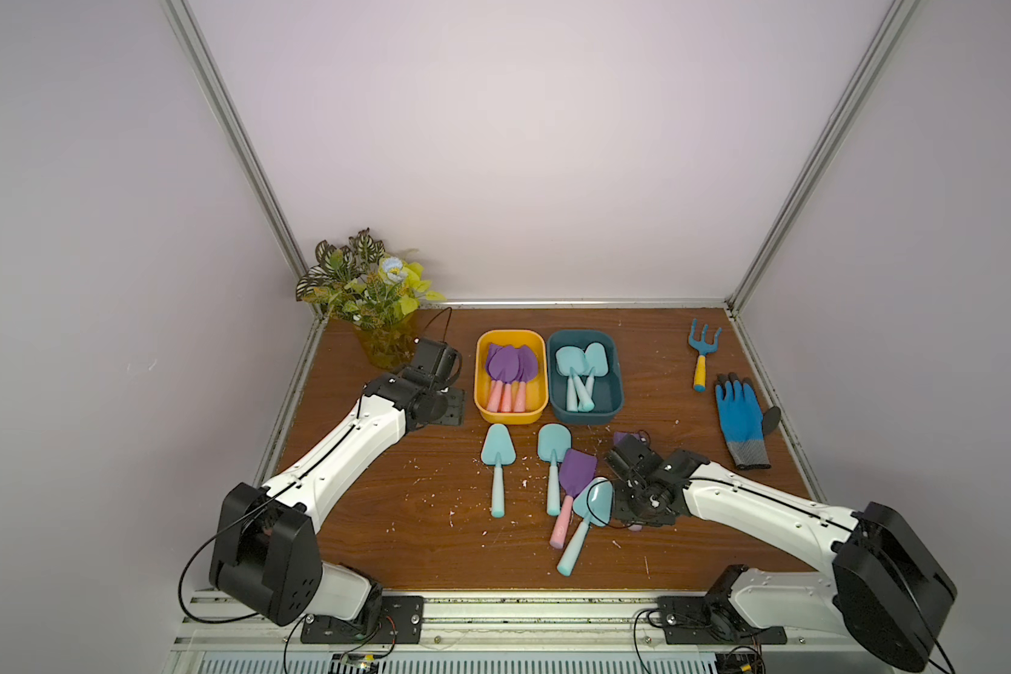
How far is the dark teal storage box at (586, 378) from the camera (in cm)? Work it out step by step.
Endpoints: (586, 329), (586, 426)
Physical size ~ 23.9 cm
Apparent size = 426 - 329 = 97 px
Focal length ~ 440 px
Depth = focal length * physical size / apparent size = 440 * 23.9 / 97 = 108.4 cm
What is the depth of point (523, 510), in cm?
87.0
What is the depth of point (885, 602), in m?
0.403
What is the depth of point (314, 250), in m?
0.985
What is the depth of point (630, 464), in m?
0.673
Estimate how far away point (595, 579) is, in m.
0.794
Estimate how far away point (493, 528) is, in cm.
84.8
